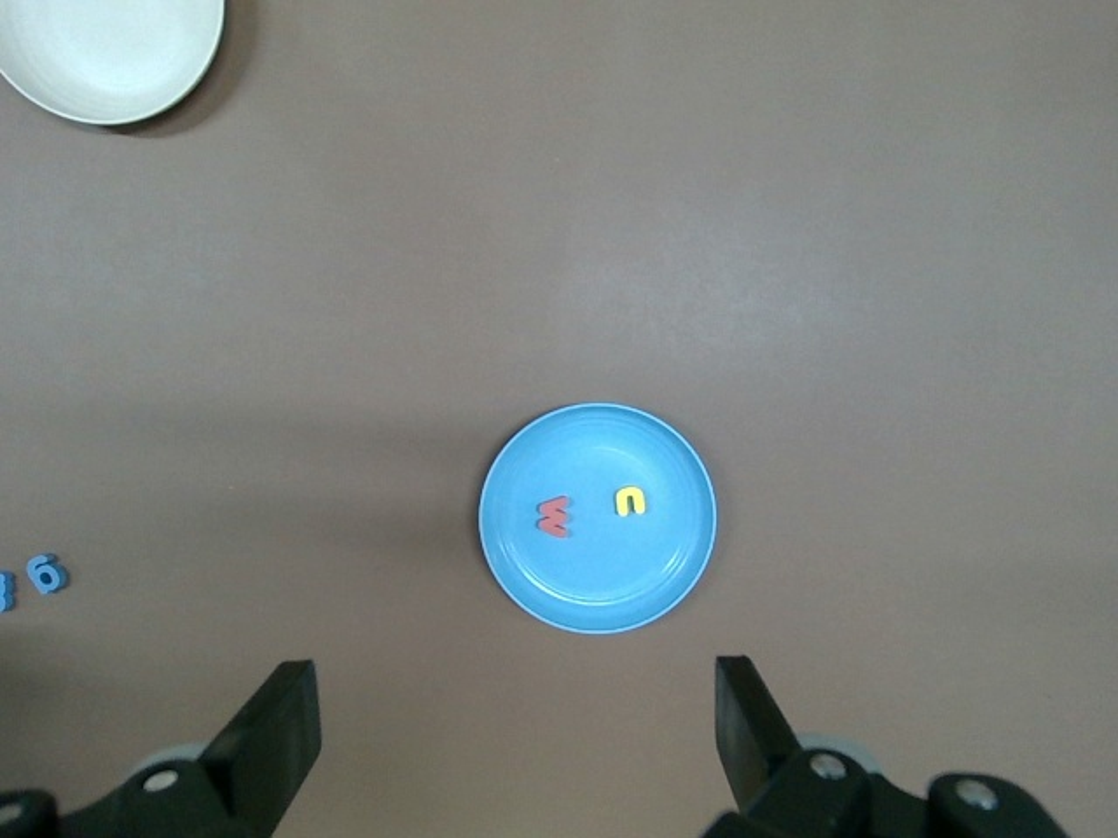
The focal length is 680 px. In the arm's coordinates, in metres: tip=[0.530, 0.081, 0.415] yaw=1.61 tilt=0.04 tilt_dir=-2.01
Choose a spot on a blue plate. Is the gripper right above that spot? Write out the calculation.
Blue plate: pixel (596, 519)
Where the gripper would land: (562, 445)
Offset right in the image ~ 0.029 m
Offset up in the image ~ -0.064 m
Image right, in the arm's axes = (cos(yaw), sin(yaw)) = (cos(1.61), sin(1.61)) = (-0.039, 0.999)
Image up, in the arm's axes = (-sin(yaw), cos(yaw)) = (-0.999, -0.039)
Move = offset right * image right + offset up * image up = 0.029 * (-0.039, 0.999) + (-0.064) * (-0.999, -0.039) = (0.063, 0.031) m
New position = tip + move = (0.530, 0.081) + (0.063, 0.031) = (0.593, 0.112) m
Length of the move = sqrt(0.063**2 + 0.031**2) = 0.070 m
Lined up (within 0.02 m)? 0.070 >= 0.02, so no
